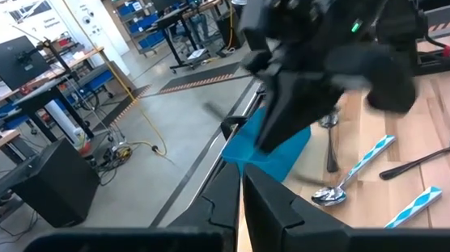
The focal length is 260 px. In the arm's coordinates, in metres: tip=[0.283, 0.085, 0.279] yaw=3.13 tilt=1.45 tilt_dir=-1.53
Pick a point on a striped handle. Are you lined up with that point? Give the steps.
Striped handle: at (430, 194)
Where the gripper would land if lowered straight down: below the image
Error right in the image ≈ 0.190 m
Error up in the image ≈ 0.183 m
Image right, in the arm's axes = (cos(yaw), sin(yaw)) = (cos(3.13), sin(3.13)) = (-1.000, 0.012)
Image up, in the arm's axes = (-sin(yaw), cos(yaw)) = (-0.012, -1.000)
Move = error right × image right + error up × image up = 0.190 × (-1.000, 0.012) + 0.183 × (-0.012, -1.000) = (-0.192, -0.181) m
New position = tip + move = (0.283, 0.085) + (-0.192, -0.181) = (0.091, -0.096) m
Length of the move = √((-0.192)² + (-0.181)²) = 0.264 m
Lined up (within 0.02 m)? 0.264 ≥ 0.02, so no
